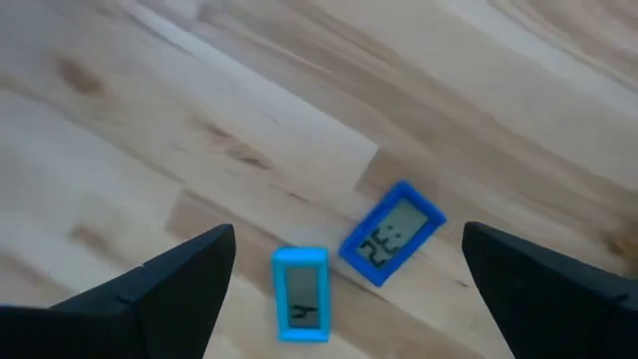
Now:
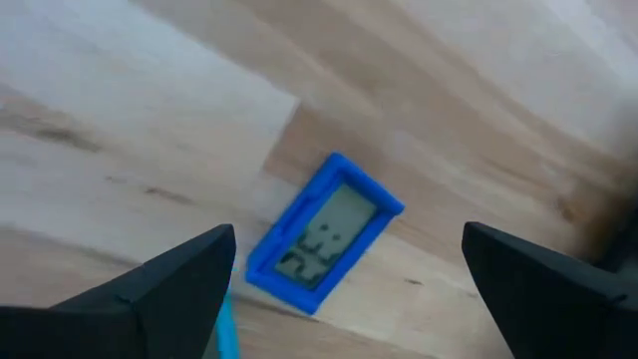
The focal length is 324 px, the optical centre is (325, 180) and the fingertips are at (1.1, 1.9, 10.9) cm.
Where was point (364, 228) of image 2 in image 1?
[417, 232]
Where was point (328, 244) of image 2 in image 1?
[392, 240]
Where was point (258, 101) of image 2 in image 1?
[353, 146]
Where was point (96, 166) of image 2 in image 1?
[266, 178]
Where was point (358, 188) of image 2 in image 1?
[414, 204]
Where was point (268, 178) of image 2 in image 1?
[357, 193]
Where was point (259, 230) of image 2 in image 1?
[350, 226]
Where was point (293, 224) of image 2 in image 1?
[370, 223]
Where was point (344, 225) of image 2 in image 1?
[404, 228]
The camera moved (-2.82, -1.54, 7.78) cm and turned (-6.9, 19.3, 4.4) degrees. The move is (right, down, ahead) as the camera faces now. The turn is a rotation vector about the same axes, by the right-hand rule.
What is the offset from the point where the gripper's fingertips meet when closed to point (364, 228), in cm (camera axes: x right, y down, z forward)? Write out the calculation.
In image 1: (417, 232)
Lens distortion: small
With the camera's turn undone = (417, 232) rotated by (6.9, -19.3, -4.4) degrees = (307, 188)
Disparity in x = 307 - 364 = -57 px
Pixels from centre = 307 - 325 = -18 px
Depth = (focal length * move right - pixels from centre * move ahead) / disparity = (324 * (-2.82) - (-18) * 7.78) / (-57) = (-913.68 - (-140.04)) / (-57) = -773.64 / (-57) = 13.6 cm
Right of the camera = (x - centre x) * depth / focal length = (364 - 325) * 13.6 / 324 = 1.6 cm
Down from the camera = (y - centre y) * depth / focal length = (228 - 180) * 13.6 / 324 = 2.0 cm
Offset = (right, down, depth) - fingertips = (1.6, 2.0, 13.6) - (1.1, 1.9, 10.9) = (0.5, 0.1, 2.7) cm
Between the fingers? no
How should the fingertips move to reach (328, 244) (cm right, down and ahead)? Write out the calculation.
In image 1: (392, 240)
Lens distortion: small
With the camera's turn undone = (392, 240) rotated by (6.9, -19.3, -4.4) degrees = (284, 198)
Disparity in y = 198 - 244 = -46 px
Pixels from centre = 198 - 180 = 18 px
Depth = (focal length * move down - pixels from centre * move ahead) / disparity = (324 * (-1.54) - 18 * 7.78) / (-46) = (-498.96 - 140.04) / (-46) = -639 / (-46) = 13.9 cm
Right of the camera = (x - centre x) * depth / focal length = (328 - 325) * 13.9 / 324 = 0.1 cm
Down from the camera = (y - centre y) * depth / focal length = (244 - 180) * 13.9 / 324 = 2.7 cm
Offset = (right, down, depth) - fingertips = (0.1, 2.7, 13.9) - (1.1, 1.9, 10.9) = (-1.0, 0.8, 3.0) cm
Between the fingers? no
